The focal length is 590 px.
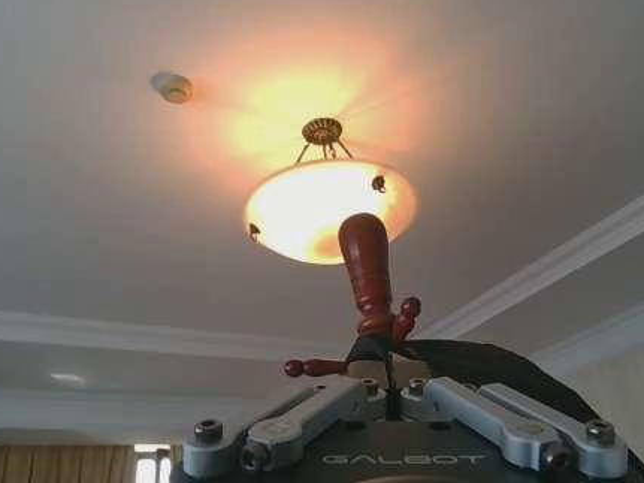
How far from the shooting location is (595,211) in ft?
9.14

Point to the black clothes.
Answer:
(511, 376)

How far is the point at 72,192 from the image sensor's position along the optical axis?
7.481ft

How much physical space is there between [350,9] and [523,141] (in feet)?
3.19

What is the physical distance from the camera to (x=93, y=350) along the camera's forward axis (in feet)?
11.03

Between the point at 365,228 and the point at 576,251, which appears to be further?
the point at 576,251

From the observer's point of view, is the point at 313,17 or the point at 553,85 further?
the point at 553,85

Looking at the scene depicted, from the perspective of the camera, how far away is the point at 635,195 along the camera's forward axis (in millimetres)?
2674

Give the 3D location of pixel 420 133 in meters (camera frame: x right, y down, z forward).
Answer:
(0.369, -0.401, 2.162)

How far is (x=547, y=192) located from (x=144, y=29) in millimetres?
1827

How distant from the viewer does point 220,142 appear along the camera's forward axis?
2.11m

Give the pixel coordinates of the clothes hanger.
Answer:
[366, 281]

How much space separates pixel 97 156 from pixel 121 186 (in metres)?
0.19

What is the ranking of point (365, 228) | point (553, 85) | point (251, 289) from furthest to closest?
point (251, 289), point (553, 85), point (365, 228)

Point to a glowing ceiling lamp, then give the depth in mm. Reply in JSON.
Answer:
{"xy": [323, 202], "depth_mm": 1768}

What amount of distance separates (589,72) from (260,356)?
8.482 feet

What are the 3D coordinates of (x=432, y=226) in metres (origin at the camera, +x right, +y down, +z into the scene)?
(0.528, -0.071, 2.765)

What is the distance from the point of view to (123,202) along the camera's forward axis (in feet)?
7.78

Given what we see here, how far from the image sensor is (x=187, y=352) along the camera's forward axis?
11.590 ft

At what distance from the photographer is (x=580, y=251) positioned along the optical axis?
3.01 metres
